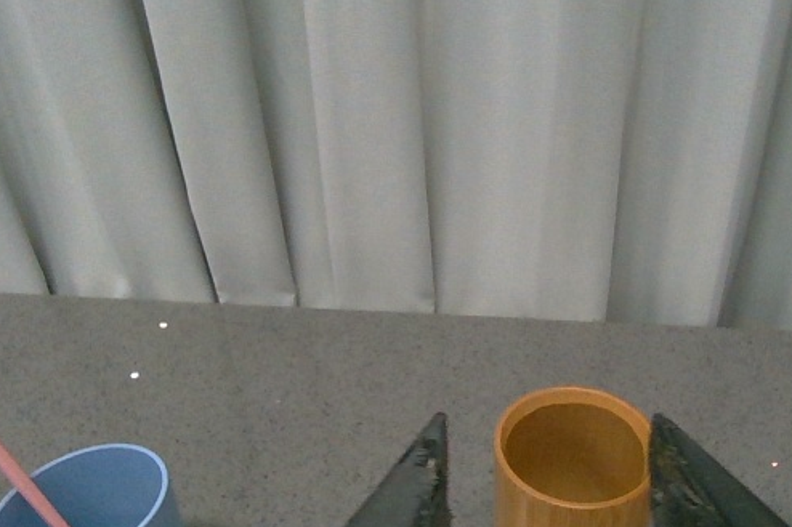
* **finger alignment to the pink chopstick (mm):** 210 to the left, 168 down
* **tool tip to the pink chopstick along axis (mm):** 125
